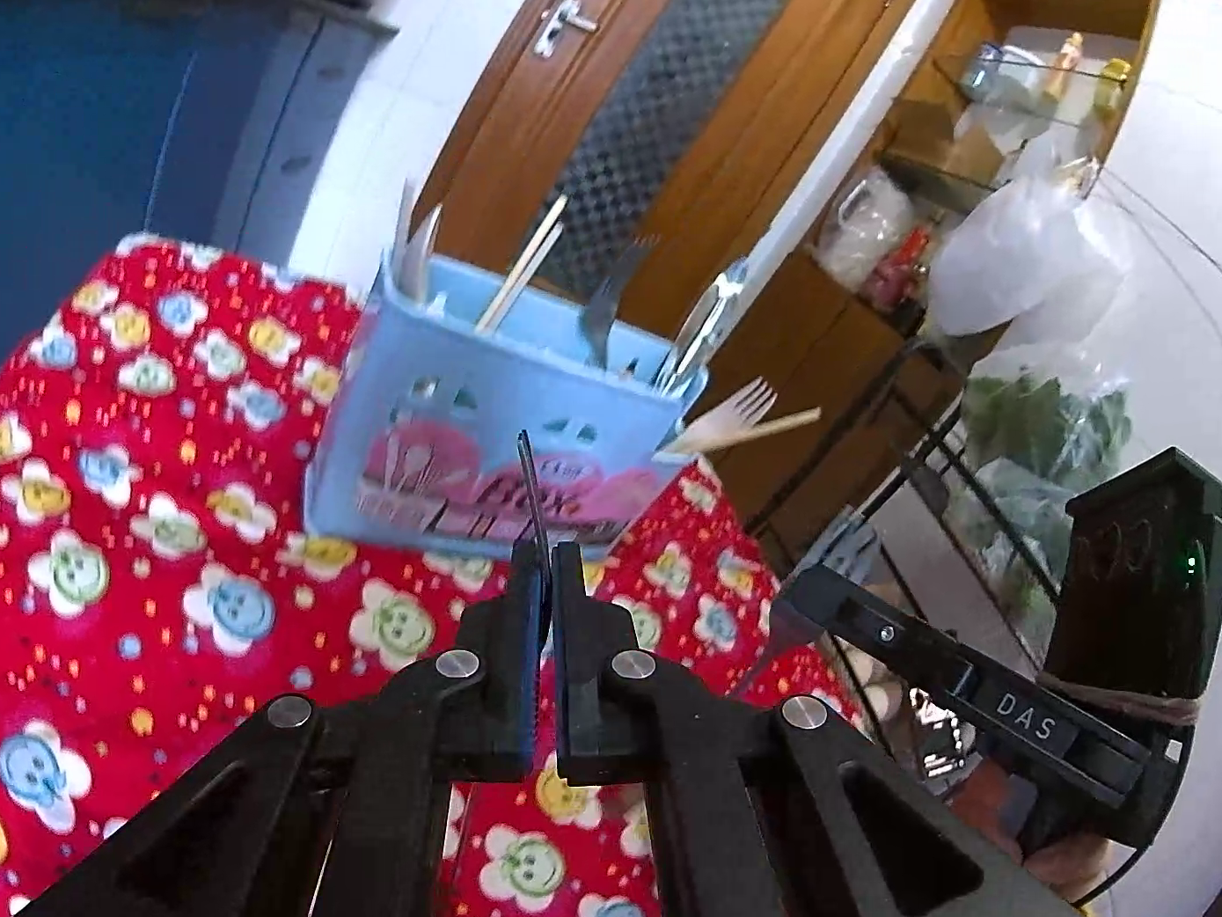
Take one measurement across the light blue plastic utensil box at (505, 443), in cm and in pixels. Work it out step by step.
Actual size ~ 14.3 cm
Opposite edges: (467, 555), (556, 298)
Apparent size = sqrt((556 - 467)**2 + (555 - 298)**2) = 272 px
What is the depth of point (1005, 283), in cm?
55.0
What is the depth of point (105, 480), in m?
0.199
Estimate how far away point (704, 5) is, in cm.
105.2
